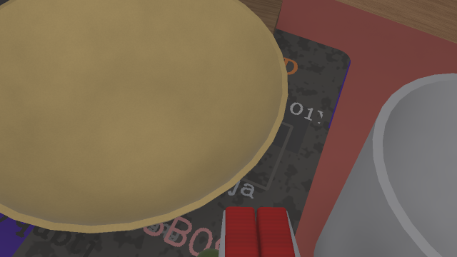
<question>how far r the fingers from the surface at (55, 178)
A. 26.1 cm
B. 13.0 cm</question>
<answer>B. 13.0 cm</answer>
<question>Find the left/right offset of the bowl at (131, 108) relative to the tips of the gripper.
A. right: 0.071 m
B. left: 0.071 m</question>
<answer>B. left: 0.071 m</answer>
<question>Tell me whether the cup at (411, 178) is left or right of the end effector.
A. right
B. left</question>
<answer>A. right</answer>
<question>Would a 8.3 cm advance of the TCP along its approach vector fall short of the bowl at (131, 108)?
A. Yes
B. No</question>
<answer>A. Yes</answer>
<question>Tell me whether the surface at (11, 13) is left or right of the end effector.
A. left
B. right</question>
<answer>A. left</answer>
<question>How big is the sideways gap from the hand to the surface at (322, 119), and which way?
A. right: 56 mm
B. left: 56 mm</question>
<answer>A. right: 56 mm</answer>
